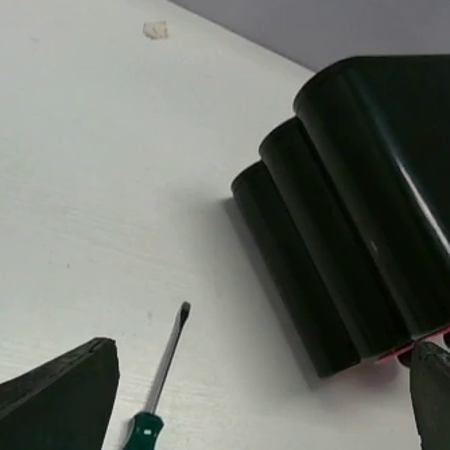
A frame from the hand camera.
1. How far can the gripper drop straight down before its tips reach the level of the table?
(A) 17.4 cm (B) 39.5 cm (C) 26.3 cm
(C)
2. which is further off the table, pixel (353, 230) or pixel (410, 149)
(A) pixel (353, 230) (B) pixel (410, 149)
(B)
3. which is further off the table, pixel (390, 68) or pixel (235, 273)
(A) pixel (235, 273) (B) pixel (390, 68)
(B)
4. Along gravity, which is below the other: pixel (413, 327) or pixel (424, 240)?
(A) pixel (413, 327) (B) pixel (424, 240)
(A)
